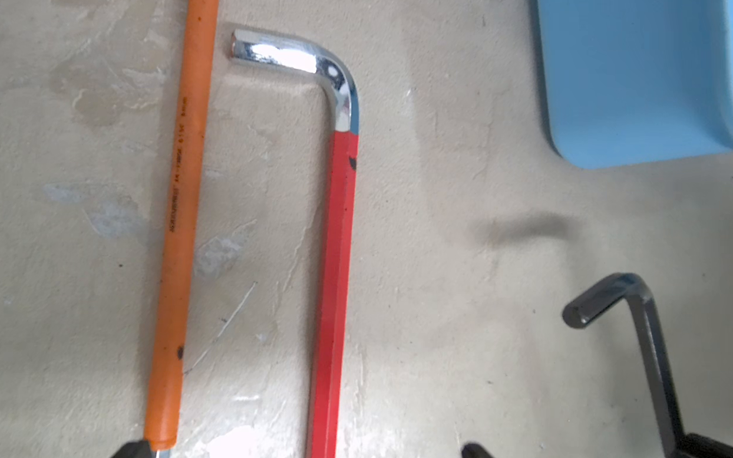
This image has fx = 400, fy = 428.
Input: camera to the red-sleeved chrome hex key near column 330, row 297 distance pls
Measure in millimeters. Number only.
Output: 150
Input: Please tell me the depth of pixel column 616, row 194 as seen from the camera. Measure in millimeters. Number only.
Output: 221
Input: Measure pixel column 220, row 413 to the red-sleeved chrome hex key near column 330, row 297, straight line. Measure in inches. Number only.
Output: 2.3
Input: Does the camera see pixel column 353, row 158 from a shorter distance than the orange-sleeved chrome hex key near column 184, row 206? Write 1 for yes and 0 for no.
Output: 0
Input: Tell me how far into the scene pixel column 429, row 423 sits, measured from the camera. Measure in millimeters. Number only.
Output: 177
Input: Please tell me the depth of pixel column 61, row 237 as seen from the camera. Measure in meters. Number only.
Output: 0.120
